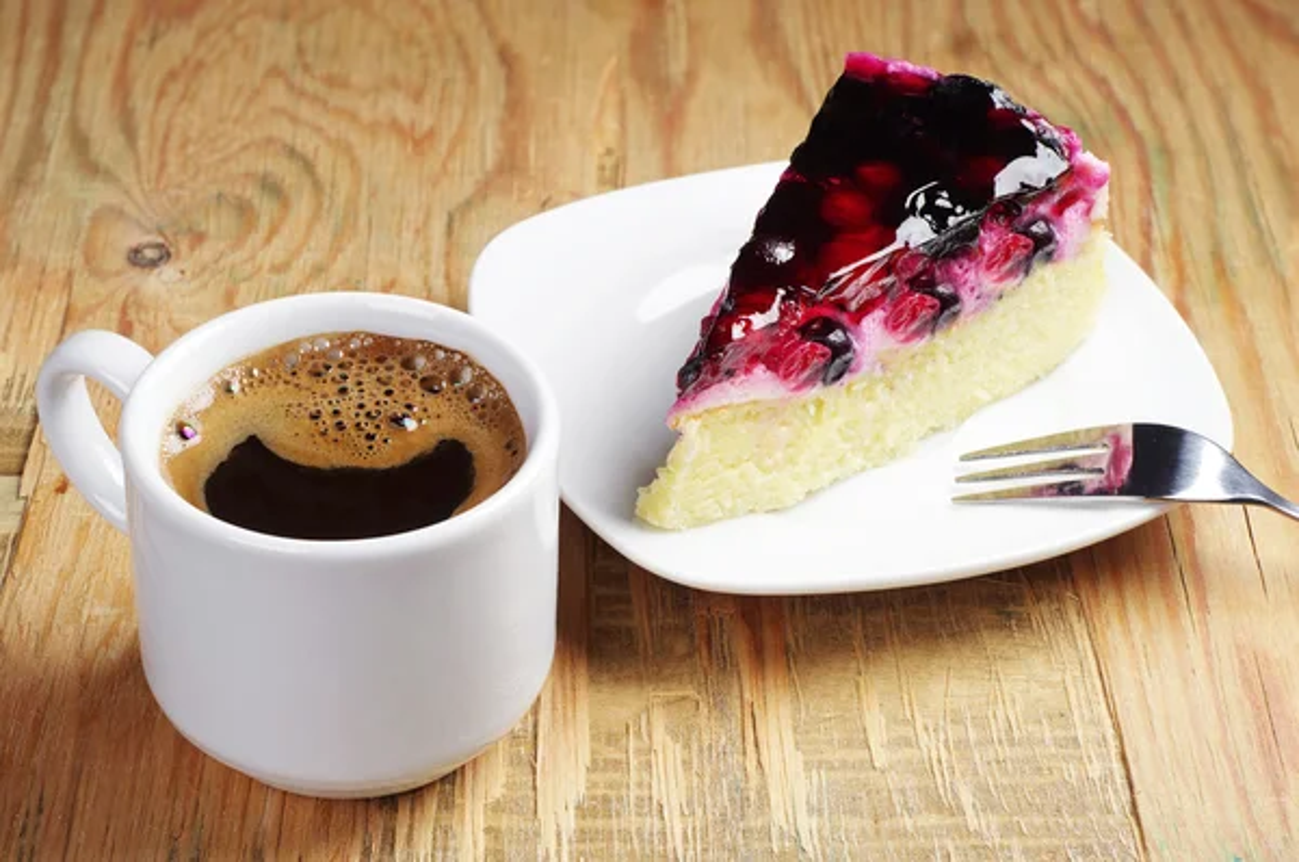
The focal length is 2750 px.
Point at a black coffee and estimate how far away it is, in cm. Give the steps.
Pixel: (345, 436)
Edges: (163, 449), (518, 427)
Apparent size = √((518 - 163)² + (449 - 427)²) = 356 px
Physical size ≈ 6.5 cm
Depth = focal length × physical size / apparent size = 2750 × 6.5 / 356 = 50.2 cm
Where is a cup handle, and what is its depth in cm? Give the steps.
Pixel: (83, 419)
Edges: (87, 330), (109, 523)
Apparent size = √((109 - 87)² + (523 - 330)²) = 194 px
Physical size ≈ 3.7 cm
Depth = focal length × physical size / apparent size = 2750 × 3.7 / 194 = 52.4 cm
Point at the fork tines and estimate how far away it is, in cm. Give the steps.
Pixel: (1048, 466)
Edges: (960, 484), (1129, 445)
Apparent size = √((1129 - 960)² + (484 - 445)²) = 173 px
Physical size ≈ 3.7 cm
Depth = focal length × physical size / apparent size = 2750 × 3.7 / 173 = 58.8 cm
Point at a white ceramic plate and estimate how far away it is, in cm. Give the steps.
Pixel: (867, 523)
Edges: (470, 308), (1224, 445)
Apparent size = √((1224 - 470)² + (445 - 308)²) = 766 px
Physical size ≈ 17.1 cm
Depth = focal length × physical size / apparent size = 2750 × 17.1 / 766 = 61.4 cm
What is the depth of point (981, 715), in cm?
54.3
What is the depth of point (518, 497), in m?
0.48
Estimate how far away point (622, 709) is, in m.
0.54
